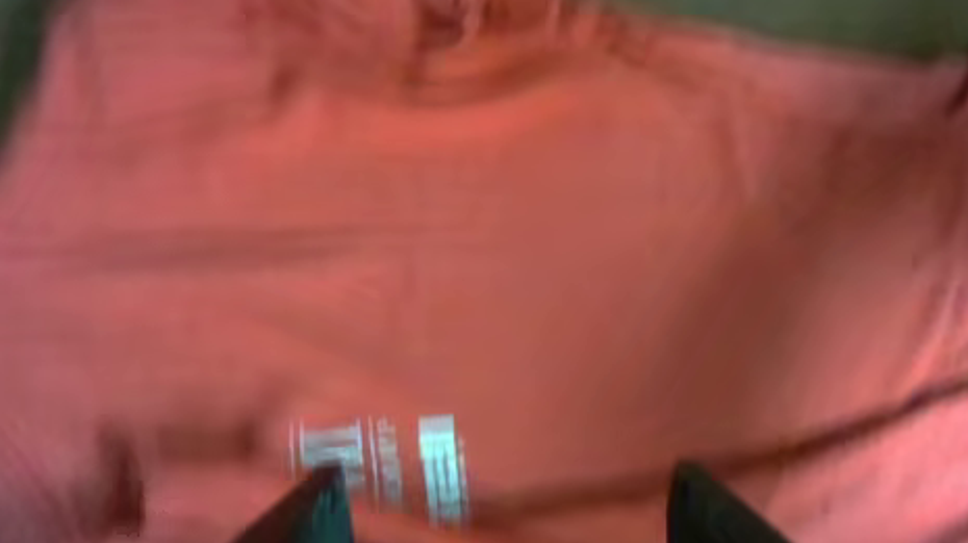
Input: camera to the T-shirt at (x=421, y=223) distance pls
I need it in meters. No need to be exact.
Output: 0.29 meters from the camera.
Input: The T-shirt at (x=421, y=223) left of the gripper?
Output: yes
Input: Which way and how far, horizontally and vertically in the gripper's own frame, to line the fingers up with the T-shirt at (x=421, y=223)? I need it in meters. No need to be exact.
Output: It's 0.04 meters to the left and 0.04 meters down in the gripper's frame.
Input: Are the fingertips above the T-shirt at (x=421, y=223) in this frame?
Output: No.
